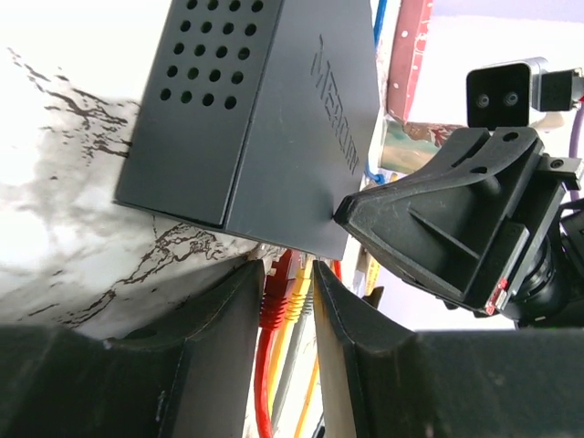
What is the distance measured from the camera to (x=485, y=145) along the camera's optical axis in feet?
0.645

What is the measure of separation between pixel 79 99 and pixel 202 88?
0.070 ft

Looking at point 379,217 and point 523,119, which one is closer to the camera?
point 379,217

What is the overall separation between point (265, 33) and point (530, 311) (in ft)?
0.869

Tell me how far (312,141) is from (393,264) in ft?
0.323

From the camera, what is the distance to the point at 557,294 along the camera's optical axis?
0.239 m

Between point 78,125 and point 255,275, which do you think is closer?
point 78,125

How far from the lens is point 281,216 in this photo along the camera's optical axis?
93mm

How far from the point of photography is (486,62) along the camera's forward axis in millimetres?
669

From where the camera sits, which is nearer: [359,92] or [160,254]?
[160,254]

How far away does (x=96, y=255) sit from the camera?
2.81 inches

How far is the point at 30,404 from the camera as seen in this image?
3.1cm

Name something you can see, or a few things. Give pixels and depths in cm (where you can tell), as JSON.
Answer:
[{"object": "yellow plug", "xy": [301, 286]}, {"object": "red plug", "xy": [276, 294], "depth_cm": 14.6}]

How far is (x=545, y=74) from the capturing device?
21.1 cm

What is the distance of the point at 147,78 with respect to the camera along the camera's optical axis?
0.073 metres

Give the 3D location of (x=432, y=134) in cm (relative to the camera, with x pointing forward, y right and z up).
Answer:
(50.0, 19.5, 12.5)

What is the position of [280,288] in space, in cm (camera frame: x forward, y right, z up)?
(14.6, -0.6, -2.7)

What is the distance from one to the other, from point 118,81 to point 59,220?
28 millimetres
